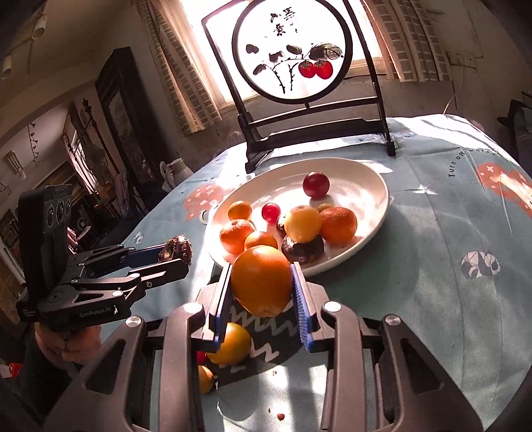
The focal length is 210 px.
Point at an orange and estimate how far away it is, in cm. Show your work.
Position in the image: (235, 231)
Edges: (226, 250), (243, 219)
Apparent span = √((243 − 226)² + (250 − 219)²) = 35 px
True span ≈ 4.3 cm
Distance = focal length × true span ÷ apparent span = 210 × 4.3 ÷ 35 = 25.8 cm
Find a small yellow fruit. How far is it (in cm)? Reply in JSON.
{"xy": [235, 347], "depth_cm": 14.1}
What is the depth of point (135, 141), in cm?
137.3
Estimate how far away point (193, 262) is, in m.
0.293
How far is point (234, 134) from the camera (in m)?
1.138
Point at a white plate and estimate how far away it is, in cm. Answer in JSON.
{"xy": [359, 189], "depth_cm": 27.2}
